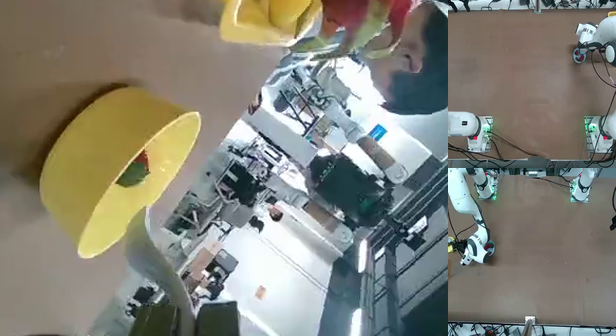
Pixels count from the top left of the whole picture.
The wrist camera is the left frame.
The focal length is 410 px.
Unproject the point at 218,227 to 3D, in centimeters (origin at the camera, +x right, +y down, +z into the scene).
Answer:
(-9.1, 92.3, 625.9)

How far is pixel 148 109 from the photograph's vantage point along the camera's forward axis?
0.770ft

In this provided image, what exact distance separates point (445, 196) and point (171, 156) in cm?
739.7

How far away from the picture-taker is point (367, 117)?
696.3cm

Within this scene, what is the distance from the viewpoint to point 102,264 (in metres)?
0.542

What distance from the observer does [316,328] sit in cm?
677.0

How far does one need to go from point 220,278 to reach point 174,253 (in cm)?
34.5

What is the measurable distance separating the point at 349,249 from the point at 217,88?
7365 millimetres

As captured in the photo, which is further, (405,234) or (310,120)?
(310,120)

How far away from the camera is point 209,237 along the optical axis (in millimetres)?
2722

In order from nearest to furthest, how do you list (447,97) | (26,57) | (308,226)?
1. (26,57)
2. (447,97)
3. (308,226)

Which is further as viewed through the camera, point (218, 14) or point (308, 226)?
point (308, 226)

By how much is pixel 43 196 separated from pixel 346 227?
7.061 feet

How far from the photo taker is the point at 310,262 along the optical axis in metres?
7.143

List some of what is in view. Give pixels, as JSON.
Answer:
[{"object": "spoon", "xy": [158, 264]}]

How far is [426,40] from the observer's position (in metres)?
0.844

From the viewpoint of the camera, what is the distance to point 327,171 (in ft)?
6.974

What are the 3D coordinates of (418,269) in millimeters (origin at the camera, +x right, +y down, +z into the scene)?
(3023, 1585, 6287)
